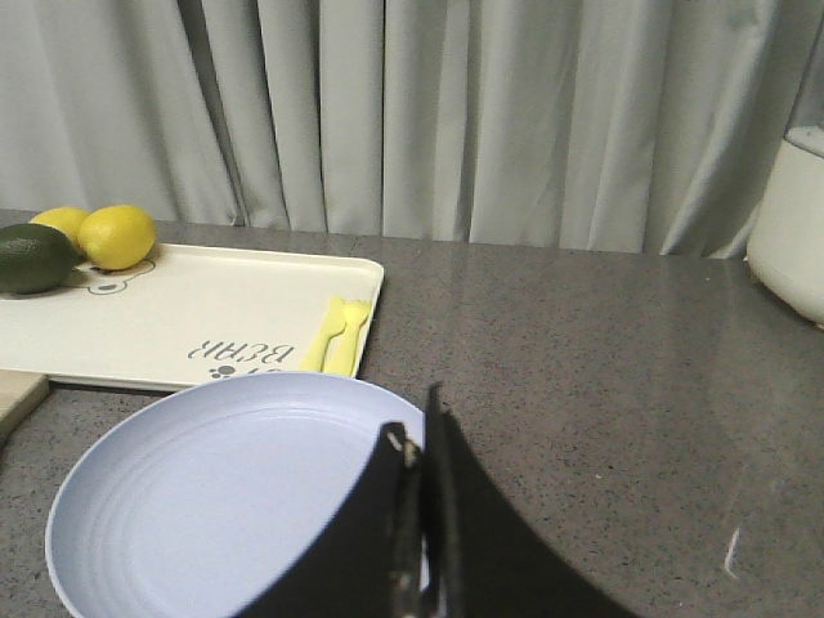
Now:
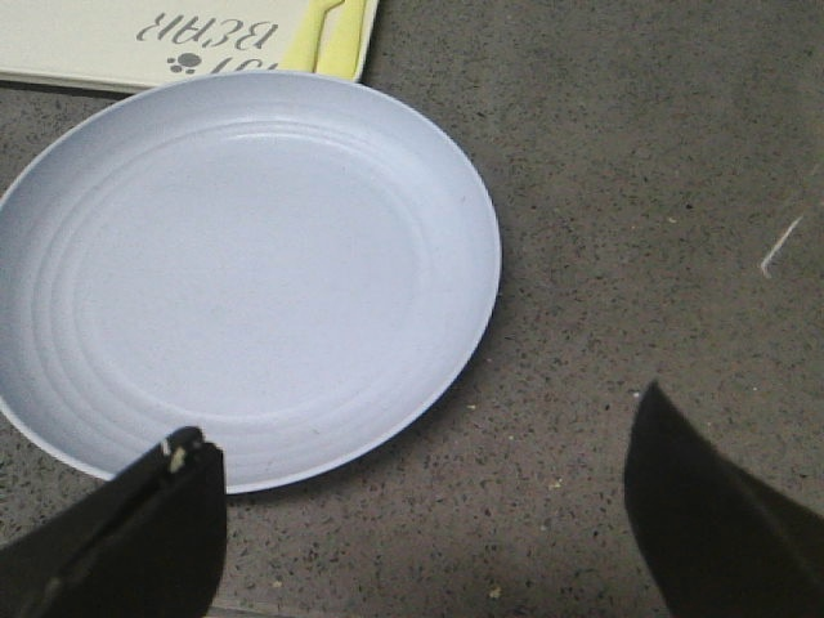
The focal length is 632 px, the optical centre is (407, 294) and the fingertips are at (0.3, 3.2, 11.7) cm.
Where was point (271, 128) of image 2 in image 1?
[286, 412]
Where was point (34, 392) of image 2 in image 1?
[87, 601]
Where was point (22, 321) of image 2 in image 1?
[80, 553]
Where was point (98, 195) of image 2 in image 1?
[148, 461]
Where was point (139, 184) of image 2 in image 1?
[180, 454]
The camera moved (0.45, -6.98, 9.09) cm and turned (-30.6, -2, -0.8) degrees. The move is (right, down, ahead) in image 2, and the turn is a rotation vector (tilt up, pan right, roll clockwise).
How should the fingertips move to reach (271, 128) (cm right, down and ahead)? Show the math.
In image 1: (286, 412)
Lens distortion: small
With the camera's turn undone = (286, 412) rotated by (30.6, 2, 0.8) degrees = (305, 62)
Shift in y = 62 - 128 = -66 px
Pixels from centre = 62 - 294 = -232 px
Depth = (focal length * move down - pixels from centre * move ahead) / shift = (632 * (-6.98) - (-232) * 9.09) / (-66) = (-4411.36 - (-2108.88)) / (-66) = -2302.48 / (-66) = 34.9 cm
Right of the camera = (x - centre x) * depth / focal length = (271 - 407) * 34.9 / 632 = -7.5 cm
Down from the camera = (y - centre y) * depth / focal length = (128 - 294) * 34.9 / 632 = -9.2 cm
Offset = (right, down, depth) - fingertips = (-7.5, -9.2, 34.9) - (0.3, 3.2, 11.7) = (-7.8, -12.4, 23.2) cm
If I closed now, would that point be between the fingertips? no
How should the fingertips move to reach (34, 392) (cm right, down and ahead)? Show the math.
In image 1: (87, 601)
Lens distortion: small
With the camera's turn undone = (87, 601) rotated by (30.6, 2, 0.8) degrees = (142, 237)
Shift in y = 237 - 392 = -155 px
Pixels from centre = 237 - 294 = -57 px
Depth = (focal length * move down - pixels from centre * move ahead) / shift = (632 * (-6.98) - (-57) * 9.09) / (-155) = (-4411.36 - (-518.13)) / (-155) = -3893.23 / (-155) = 25.1 cm
Right of the camera = (x - centre x) * depth / focal length = (34 - 407) * 25.1 / 632 = -14.8 cm
Down from the camera = (y - centre y) * depth / focal length = (392 - 294) * 25.1 / 632 = 3.9 cm
Offset = (right, down, depth) - fingertips = (-14.8, 3.9, 25.1) - (0.3, 3.2, 11.7) = (-15.1, 0.7, 13.4) cm
If I closed now, would that point be between the fingertips? no
